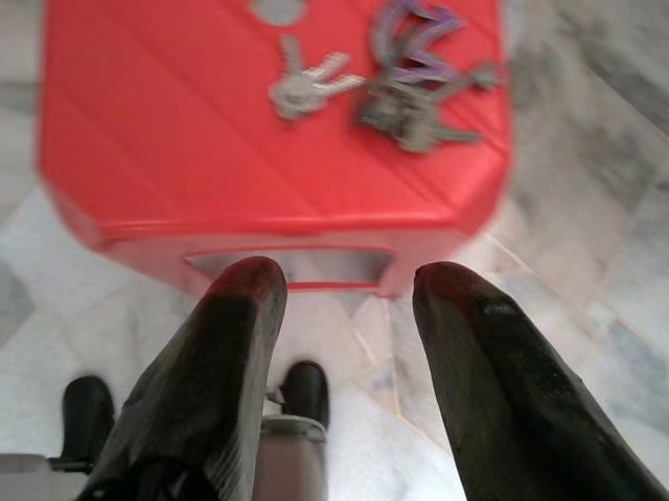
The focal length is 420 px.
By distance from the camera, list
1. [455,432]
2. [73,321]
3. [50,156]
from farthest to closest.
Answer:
[73,321], [50,156], [455,432]

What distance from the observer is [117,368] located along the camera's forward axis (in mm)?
623

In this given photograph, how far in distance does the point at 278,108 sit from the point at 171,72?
6.3cm

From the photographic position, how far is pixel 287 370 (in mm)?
634

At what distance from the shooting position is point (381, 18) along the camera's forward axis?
0.23m

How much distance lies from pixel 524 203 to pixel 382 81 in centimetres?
54.7

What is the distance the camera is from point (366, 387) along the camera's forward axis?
63.5cm

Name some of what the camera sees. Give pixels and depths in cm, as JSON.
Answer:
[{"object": "keys", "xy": [388, 84], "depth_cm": 22.1}]

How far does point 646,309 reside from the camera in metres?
0.68

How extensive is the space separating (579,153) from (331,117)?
2.097ft

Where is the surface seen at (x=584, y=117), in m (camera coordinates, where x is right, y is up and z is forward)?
(0.433, 0.223, 0.713)

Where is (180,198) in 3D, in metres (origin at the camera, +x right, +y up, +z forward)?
(-0.081, 0.026, 0.221)

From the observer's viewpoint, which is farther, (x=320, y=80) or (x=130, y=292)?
(x=130, y=292)

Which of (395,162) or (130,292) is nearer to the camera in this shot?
(395,162)

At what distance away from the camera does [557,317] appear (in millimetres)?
666

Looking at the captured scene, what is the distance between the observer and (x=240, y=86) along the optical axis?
228 millimetres

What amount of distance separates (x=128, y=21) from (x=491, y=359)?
0.26 m

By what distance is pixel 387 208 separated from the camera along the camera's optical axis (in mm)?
223
